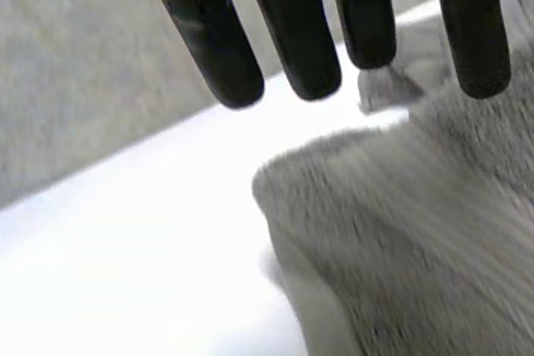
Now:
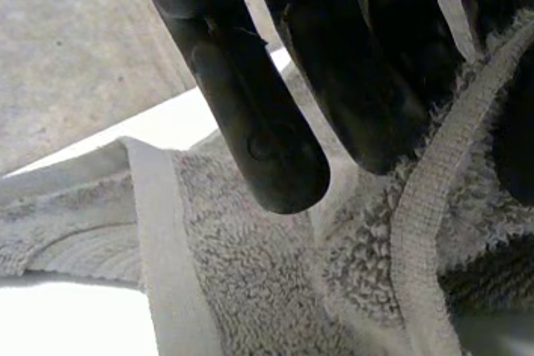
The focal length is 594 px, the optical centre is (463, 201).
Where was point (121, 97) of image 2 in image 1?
[158, 107]
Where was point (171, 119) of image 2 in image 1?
[209, 130]
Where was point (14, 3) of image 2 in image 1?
[60, 20]
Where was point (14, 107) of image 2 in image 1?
[60, 120]
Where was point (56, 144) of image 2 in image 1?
[97, 153]
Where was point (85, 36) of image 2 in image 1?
[125, 50]
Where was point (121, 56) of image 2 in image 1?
[159, 68]
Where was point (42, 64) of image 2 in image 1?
[86, 77]
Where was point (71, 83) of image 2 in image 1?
[112, 95]
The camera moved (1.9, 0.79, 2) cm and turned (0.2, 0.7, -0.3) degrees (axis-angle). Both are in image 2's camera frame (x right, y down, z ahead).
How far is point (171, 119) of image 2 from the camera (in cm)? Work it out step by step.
Same point in image 1: (209, 130)
Lens distortion: small
With the camera's turn undone = (209, 130) rotated by (-0.2, -0.7, 0.3) degrees = (201, 130)
Shift in x = 201 − 171 = 30 px
Pixels from centre = 201 − 463 = -262 px
Depth = (focal length × move right − pixels from centre × move ahead) / shift = (594 × 1.9 − (-262) × 2) / 30 = (1128.6 − (-524)) / 30 = 1652.6 / 30 = 55.1 cm
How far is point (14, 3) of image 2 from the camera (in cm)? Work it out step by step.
Same point in image 1: (60, 20)
Lens distortion: too large to triangulate
Depth by eye ≈ 52.3 cm
